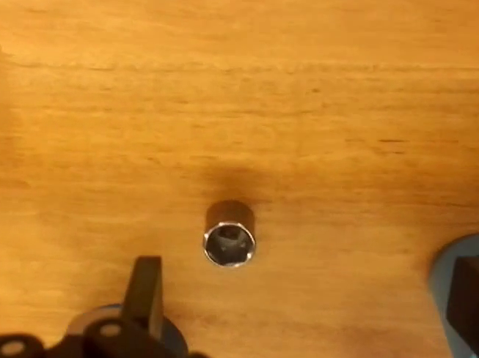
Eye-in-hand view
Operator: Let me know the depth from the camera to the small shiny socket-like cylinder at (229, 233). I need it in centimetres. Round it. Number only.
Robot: 27
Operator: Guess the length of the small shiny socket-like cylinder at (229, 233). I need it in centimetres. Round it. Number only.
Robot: 4
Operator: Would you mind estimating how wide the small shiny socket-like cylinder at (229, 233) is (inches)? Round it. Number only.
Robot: 1
